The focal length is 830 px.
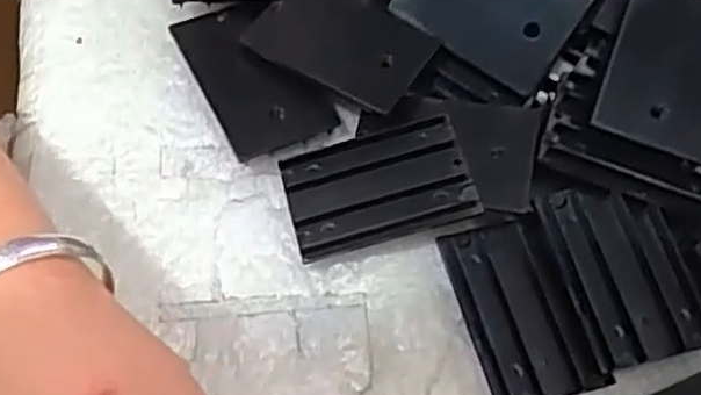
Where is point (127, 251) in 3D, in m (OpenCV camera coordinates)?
(-0.067, 0.016, 0.245)

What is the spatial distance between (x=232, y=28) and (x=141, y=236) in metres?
0.078

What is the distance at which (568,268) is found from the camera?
251mm

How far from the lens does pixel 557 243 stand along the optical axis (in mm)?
253

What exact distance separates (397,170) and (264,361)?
0.068 m

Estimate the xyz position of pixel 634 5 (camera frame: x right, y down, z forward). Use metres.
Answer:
(0.088, -0.060, 0.264)

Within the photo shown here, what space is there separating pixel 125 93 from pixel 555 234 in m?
0.142

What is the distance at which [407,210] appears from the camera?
0.246 m

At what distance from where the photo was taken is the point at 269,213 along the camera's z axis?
0.256 metres

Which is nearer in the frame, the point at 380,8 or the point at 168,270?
the point at 168,270

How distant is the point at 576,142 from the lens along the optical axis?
25.5 cm

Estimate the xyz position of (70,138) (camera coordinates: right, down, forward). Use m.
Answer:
(-0.089, -0.019, 0.258)

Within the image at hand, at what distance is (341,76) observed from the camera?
26.8cm

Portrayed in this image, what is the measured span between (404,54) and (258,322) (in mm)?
97

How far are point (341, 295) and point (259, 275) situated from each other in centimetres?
2.5

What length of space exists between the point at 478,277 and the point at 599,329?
1.44 inches

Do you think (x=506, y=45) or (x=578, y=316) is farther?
(x=506, y=45)

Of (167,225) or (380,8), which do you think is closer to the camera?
(167,225)

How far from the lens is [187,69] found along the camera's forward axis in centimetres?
27.0

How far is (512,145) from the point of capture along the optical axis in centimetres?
25.8

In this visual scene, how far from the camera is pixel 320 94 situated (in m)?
0.266
